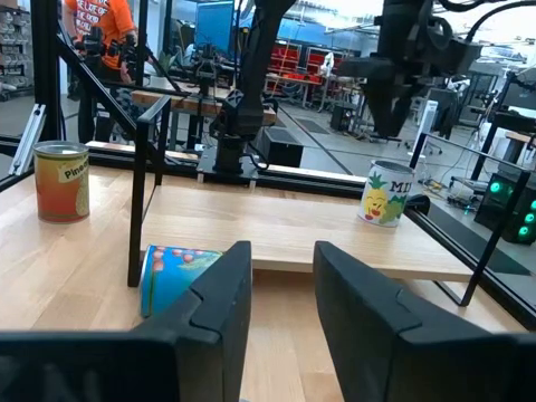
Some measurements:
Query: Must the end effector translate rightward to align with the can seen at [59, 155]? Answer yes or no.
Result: No.
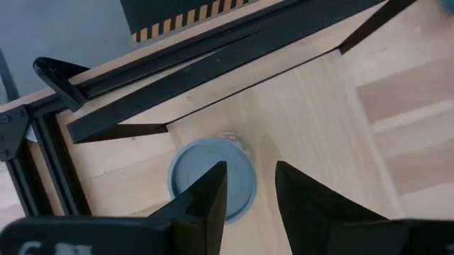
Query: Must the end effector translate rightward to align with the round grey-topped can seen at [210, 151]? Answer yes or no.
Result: No.
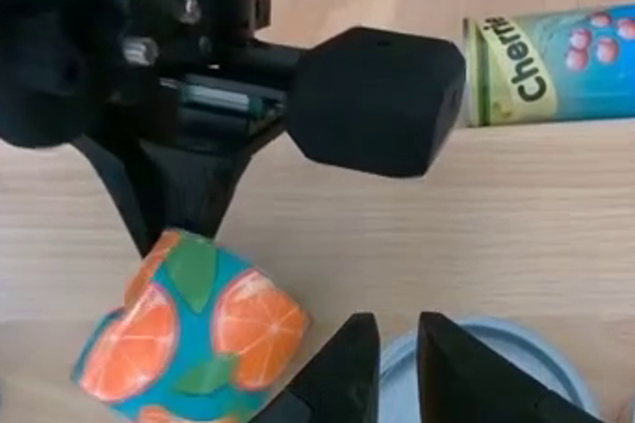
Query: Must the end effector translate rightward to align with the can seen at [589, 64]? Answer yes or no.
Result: Yes.
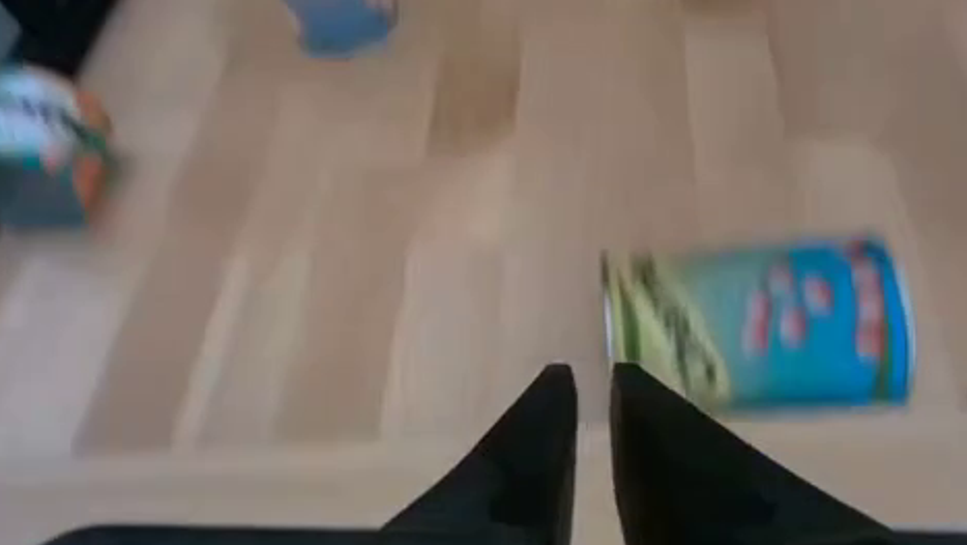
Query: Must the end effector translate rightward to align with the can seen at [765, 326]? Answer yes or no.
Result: Yes.
